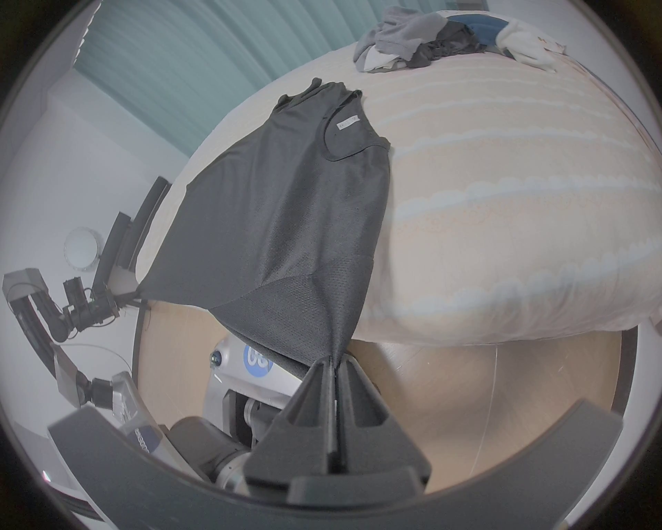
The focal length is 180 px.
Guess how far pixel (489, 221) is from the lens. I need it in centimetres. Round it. ~10 centimetres.
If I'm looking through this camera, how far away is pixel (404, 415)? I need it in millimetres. ~394 millimetres.
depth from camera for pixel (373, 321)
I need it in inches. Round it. ~5 inches.
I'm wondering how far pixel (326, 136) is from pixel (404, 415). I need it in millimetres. ~662 millimetres.
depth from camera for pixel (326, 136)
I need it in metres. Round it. ~0.20 metres.
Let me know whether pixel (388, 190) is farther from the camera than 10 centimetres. Yes.
